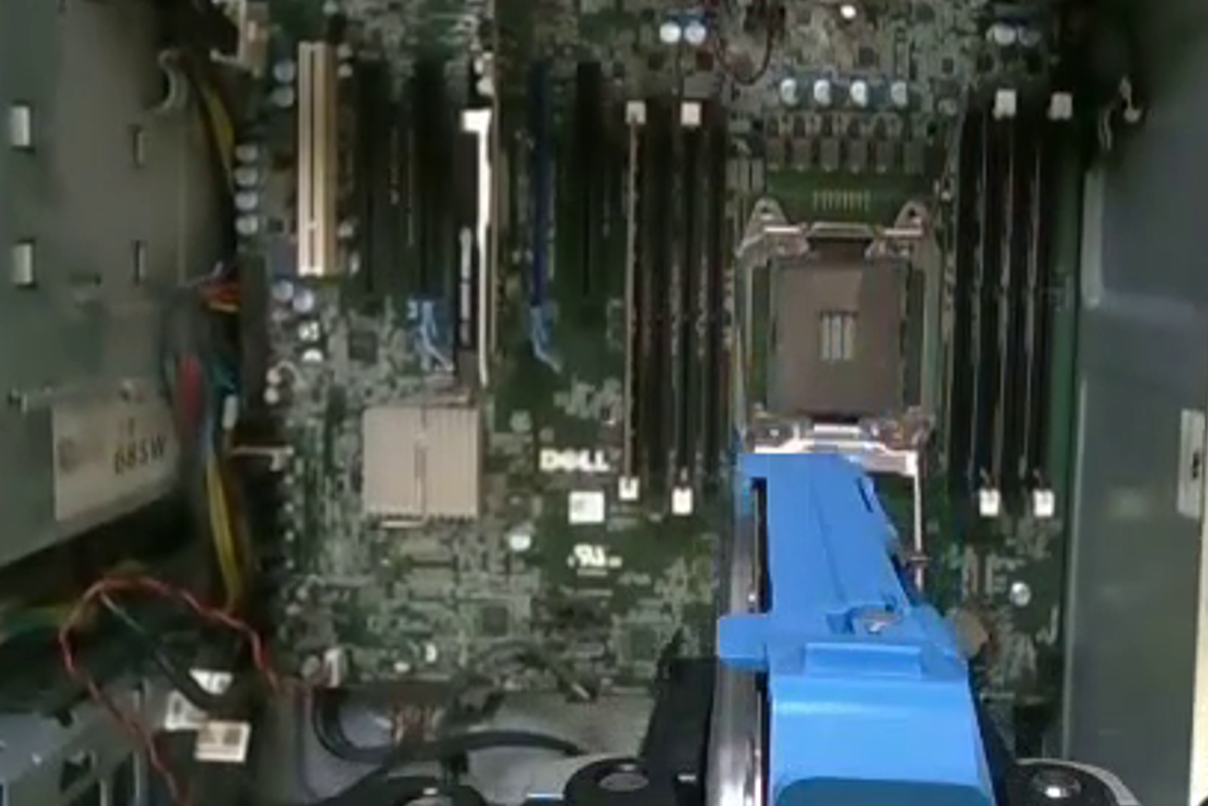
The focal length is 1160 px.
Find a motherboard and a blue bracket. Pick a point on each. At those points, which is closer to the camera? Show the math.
Motherboard: at (605, 223), depth ≈ 44.3 cm
Blue bracket: at (874, 736), depth ≈ 9.9 cm
Comparison: 9.9 < 44.3
Closer to the camera: blue bracket
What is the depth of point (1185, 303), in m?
0.337
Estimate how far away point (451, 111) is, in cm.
44.2
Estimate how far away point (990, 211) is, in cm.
44.4
